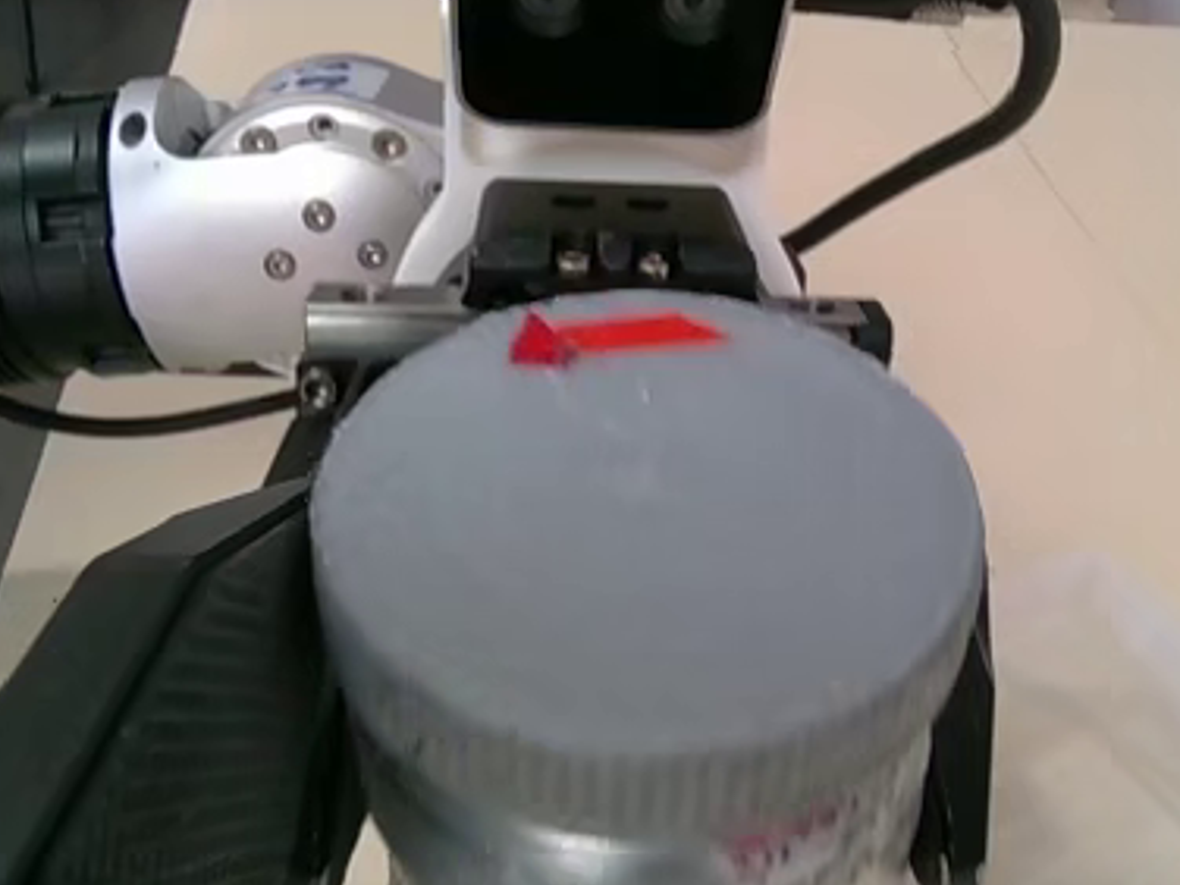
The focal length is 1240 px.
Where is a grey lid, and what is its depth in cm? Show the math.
Pixel: (651, 591)
Edge pixels: (315, 563), (980, 563)
Size in the image = 980 − 315 = 665 px
Actual size ≈ 4.6 cm
Depth = focal length × actual size ÷ size in the image = 1240 × 4.6 ÷ 665 = 8.6 cm
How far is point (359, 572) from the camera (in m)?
0.082
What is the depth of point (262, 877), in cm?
7.7
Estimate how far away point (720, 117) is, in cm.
17.1
